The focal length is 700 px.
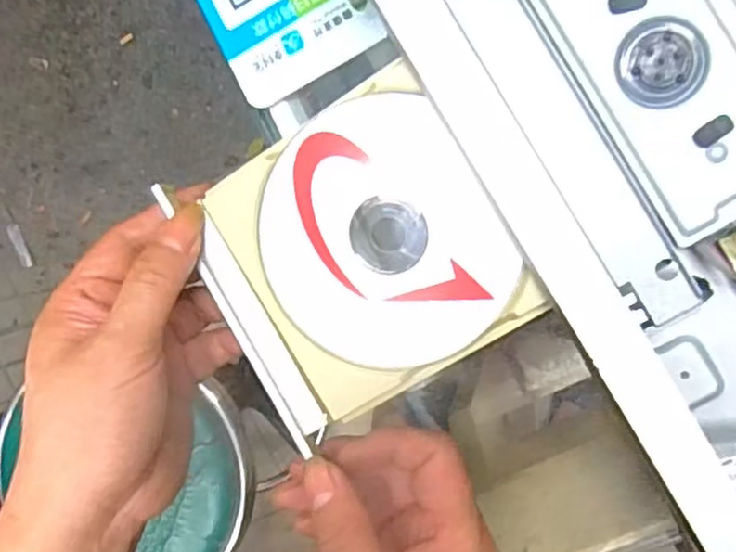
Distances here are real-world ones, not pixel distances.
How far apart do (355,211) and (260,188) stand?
0.146ft

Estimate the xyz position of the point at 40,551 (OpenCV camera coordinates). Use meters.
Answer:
(-0.127, 0.107, 0.274)

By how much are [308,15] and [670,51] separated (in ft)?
0.578

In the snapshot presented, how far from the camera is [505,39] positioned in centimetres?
27.2

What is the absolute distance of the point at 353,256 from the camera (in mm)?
305

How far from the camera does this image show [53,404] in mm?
283

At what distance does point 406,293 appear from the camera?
30.1 centimetres

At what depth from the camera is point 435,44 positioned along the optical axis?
276 millimetres

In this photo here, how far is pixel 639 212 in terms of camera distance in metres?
0.267

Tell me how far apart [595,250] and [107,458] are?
20.9 cm

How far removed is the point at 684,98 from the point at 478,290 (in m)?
0.109

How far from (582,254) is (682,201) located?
0.139ft

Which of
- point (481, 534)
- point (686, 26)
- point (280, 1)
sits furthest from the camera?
point (280, 1)

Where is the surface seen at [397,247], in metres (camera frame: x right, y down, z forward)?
(0.013, -0.012, 0.300)

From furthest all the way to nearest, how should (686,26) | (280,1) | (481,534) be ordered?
(280,1)
(481,534)
(686,26)

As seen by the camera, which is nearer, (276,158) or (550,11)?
(550,11)

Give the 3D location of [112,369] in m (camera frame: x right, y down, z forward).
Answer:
(-0.102, 0.038, 0.282)

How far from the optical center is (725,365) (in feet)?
1.031

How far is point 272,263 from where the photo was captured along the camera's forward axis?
31.3 cm

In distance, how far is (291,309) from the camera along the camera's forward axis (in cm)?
31.2

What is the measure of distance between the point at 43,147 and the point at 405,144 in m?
1.467

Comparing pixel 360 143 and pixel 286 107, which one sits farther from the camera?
pixel 286 107

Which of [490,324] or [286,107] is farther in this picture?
[286,107]
